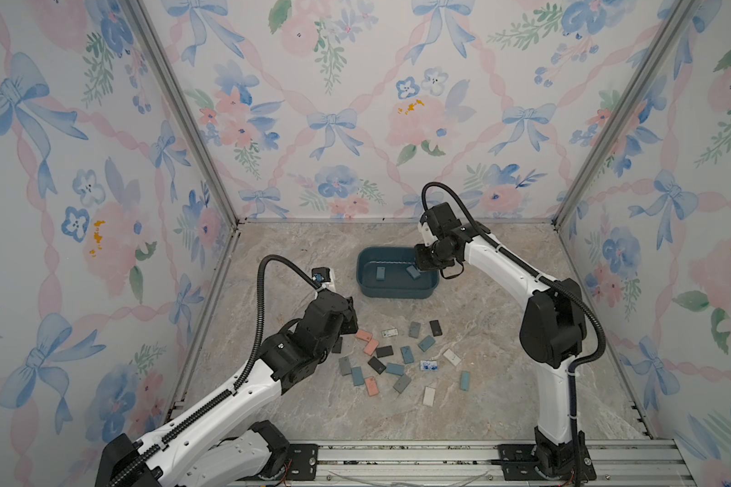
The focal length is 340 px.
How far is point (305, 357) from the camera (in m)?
0.550
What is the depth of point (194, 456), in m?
0.437
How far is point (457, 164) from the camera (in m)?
1.090
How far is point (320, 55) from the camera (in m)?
0.845
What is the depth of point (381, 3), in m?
0.770
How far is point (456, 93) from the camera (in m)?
0.919
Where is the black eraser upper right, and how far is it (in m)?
(435, 326), 0.965 m
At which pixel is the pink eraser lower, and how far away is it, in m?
(370, 348), 0.921 m
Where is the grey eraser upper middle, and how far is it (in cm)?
(414, 332), 95.0 cm
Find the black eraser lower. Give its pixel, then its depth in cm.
(375, 363), 89.9 cm
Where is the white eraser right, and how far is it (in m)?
(454, 359), 0.900 m
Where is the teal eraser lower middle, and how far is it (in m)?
(399, 370), 0.892 m
